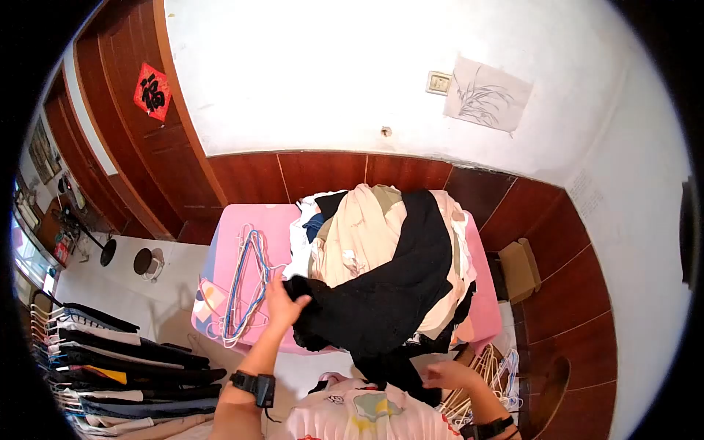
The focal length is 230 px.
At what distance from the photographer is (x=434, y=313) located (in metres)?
0.538

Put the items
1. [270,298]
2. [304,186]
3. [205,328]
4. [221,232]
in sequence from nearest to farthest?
[270,298] → [205,328] → [221,232] → [304,186]

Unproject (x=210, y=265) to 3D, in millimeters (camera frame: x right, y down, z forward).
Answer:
(-589, 130, 787)

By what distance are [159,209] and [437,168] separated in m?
2.313

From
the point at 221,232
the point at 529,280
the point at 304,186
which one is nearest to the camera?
the point at 221,232

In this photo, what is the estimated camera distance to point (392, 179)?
3.403 feet

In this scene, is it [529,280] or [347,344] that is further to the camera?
[529,280]

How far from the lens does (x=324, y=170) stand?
100.4 centimetres

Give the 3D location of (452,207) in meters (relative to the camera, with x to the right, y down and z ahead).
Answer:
(0.424, -0.114, 0.904)

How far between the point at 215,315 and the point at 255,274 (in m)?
0.230

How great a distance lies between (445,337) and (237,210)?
1.006 meters

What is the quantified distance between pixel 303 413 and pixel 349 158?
3.006ft

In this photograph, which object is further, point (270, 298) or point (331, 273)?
point (331, 273)

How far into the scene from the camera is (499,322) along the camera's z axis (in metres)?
0.688

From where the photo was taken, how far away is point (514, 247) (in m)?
1.432

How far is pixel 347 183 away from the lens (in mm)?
1050

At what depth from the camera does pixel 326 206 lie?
772mm

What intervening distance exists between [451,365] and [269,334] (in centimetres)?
38.3

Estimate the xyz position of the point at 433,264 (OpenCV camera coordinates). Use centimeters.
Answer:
(21.6, 8.3, 58.2)

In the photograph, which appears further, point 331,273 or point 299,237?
point 299,237

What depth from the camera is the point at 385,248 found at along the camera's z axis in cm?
61.4

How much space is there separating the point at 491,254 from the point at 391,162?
1.215 metres

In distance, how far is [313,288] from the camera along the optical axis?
21.68 inches
